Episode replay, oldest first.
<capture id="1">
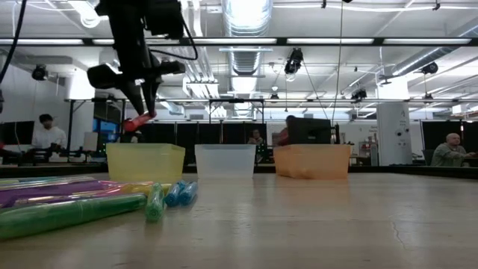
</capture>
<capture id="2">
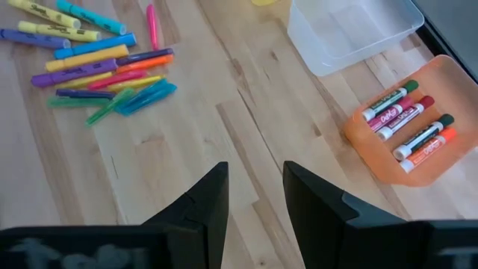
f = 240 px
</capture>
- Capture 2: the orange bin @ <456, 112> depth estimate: 38.5 cm
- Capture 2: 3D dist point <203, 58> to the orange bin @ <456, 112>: 41.5 cm
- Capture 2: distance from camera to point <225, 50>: 40.8 cm
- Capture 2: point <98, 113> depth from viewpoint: 35.3 cm
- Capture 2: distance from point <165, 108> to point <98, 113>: 9.6 cm
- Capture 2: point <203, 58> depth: 40.1 cm
